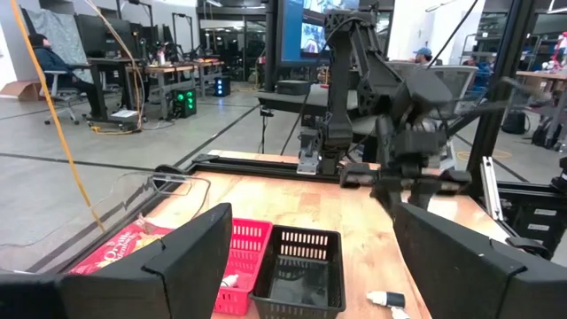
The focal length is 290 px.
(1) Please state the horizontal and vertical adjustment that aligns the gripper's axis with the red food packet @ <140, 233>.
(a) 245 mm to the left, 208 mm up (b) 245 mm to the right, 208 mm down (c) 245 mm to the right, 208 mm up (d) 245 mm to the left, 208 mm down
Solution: d
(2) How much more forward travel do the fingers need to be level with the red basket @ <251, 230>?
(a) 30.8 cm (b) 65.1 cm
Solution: a
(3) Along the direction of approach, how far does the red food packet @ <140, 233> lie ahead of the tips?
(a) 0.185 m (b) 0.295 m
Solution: b
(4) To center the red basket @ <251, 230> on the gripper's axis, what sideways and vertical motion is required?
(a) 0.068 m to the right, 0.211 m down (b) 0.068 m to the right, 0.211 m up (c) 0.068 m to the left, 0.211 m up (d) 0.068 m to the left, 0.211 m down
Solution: d
